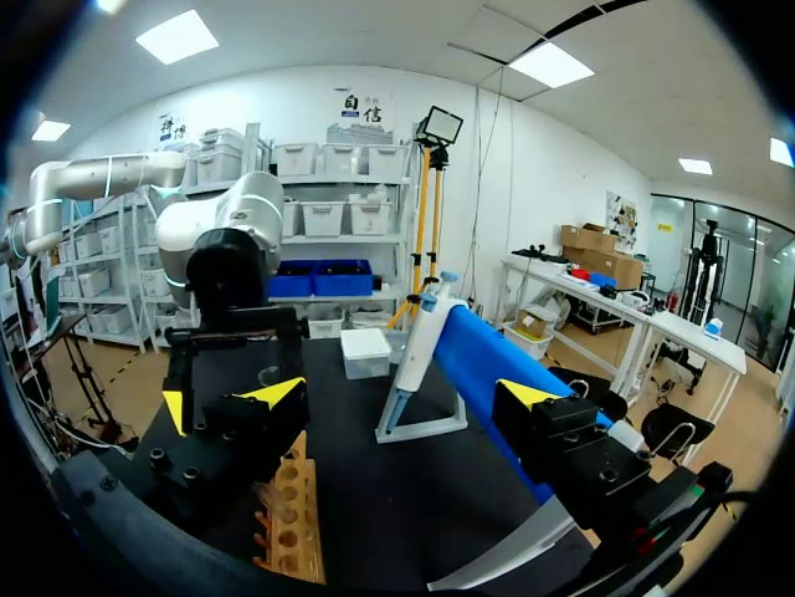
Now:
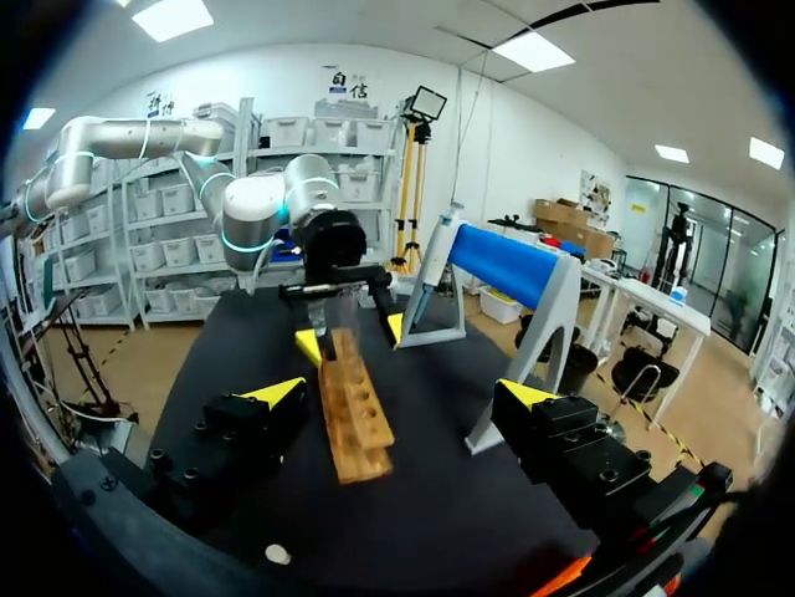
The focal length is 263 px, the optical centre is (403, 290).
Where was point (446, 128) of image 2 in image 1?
[465, 153]
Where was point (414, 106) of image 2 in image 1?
[427, 129]
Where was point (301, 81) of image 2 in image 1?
[312, 105]
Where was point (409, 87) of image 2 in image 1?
[422, 109]
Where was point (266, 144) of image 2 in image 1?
[274, 172]
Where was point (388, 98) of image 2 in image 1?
[402, 122]
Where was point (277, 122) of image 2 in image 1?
[284, 149]
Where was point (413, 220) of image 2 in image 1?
[431, 253]
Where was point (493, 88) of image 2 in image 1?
[512, 108]
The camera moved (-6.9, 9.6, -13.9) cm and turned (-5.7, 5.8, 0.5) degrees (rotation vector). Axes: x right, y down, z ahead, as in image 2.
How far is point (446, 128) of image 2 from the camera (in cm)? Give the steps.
Same point in image 1: (465, 153)
Lens distortion: too large to triangulate
Estimated depth ~ 235.4 cm
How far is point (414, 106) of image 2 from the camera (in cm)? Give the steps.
Same point in image 1: (427, 129)
Lens distortion: too large to triangulate
Estimated depth ~ 143.9 cm
